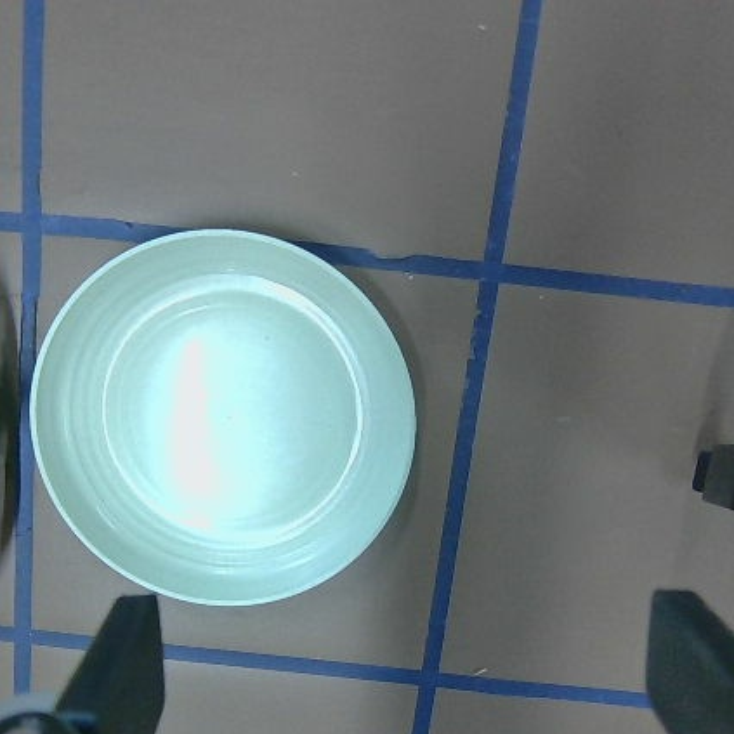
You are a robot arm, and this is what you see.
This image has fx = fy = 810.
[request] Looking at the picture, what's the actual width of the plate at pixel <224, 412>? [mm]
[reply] Approximately 197mm.
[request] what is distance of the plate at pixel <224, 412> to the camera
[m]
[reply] Approximately 0.432m.
